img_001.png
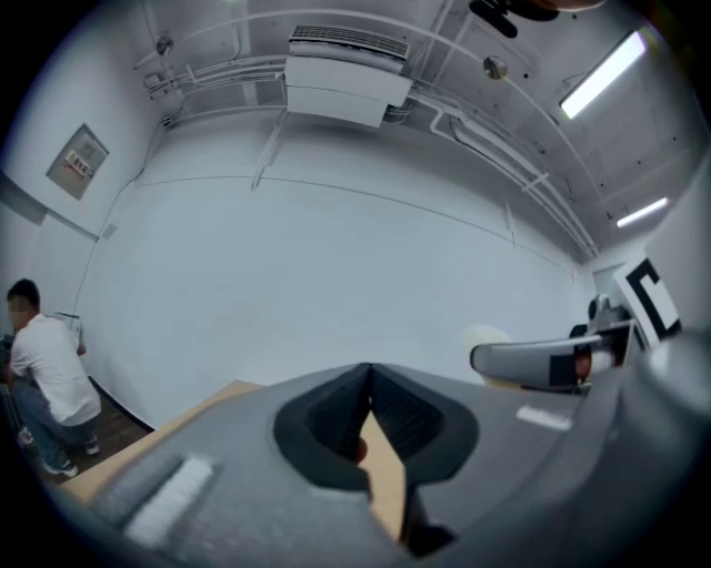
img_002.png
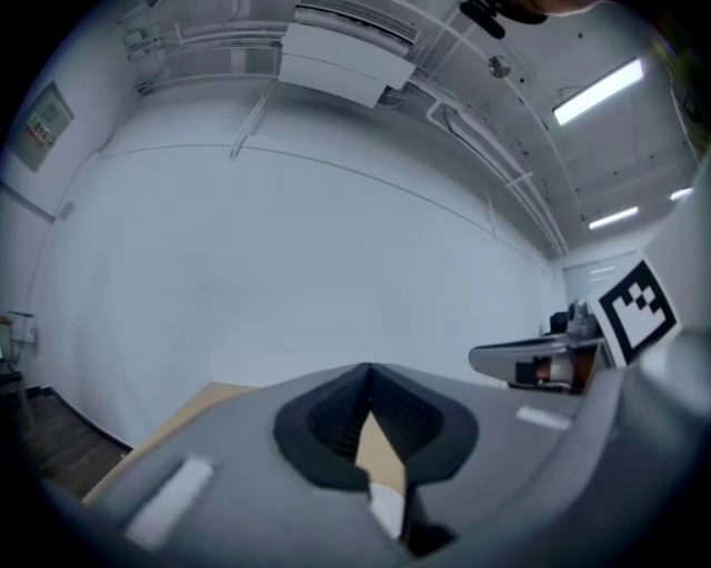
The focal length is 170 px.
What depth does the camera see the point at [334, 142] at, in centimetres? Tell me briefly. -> That's 100.6 centimetres.
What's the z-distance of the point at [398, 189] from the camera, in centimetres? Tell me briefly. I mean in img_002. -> It's 113.8 centimetres away.
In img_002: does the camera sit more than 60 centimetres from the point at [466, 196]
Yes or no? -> yes
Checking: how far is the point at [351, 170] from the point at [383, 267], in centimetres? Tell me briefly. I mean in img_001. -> Roughly 83.2 centimetres.
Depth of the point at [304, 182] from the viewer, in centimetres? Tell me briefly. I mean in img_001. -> 106.0 centimetres, roughly.
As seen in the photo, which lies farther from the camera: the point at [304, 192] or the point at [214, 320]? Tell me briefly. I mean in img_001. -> My answer is the point at [304, 192].
